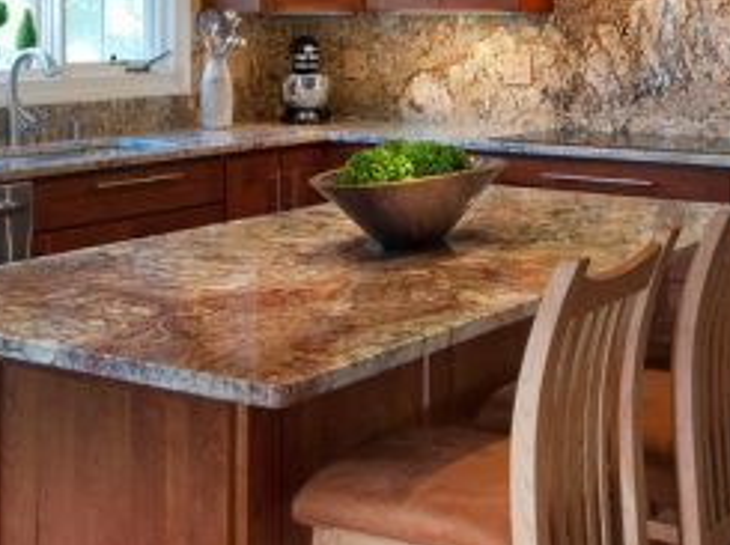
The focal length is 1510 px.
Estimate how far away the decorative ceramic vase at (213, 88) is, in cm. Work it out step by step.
Edges: (216, 55), (215, 130)
Real span ≈ 27.5 cm
Span in pixels = √((216 − 215)² + (130 − 55)²) = 75 px
Depth = focal length × real span ÷ span in pixels = 1510 × 27.5 ÷ 75 = 553.7 cm
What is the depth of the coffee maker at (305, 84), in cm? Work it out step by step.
Edges: (308, 34), (304, 123)
Real span ≈ 34.7 cm
Span in pixels = √((308 − 304)² + (123 − 34)²) = 89 px
Depth = focal length × real span ÷ span in pixels = 1510 × 34.7 ÷ 89 = 588.7 cm
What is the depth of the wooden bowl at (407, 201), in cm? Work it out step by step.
Edges: (311, 182), (501, 169)
Real span ≈ 36.5 cm
Span in pixels = √((501 − 311)² + (182 − 169)²) = 190 px
Depth = focal length × real span ÷ span in pixels = 1510 × 36.5 ÷ 190 = 290.1 cm
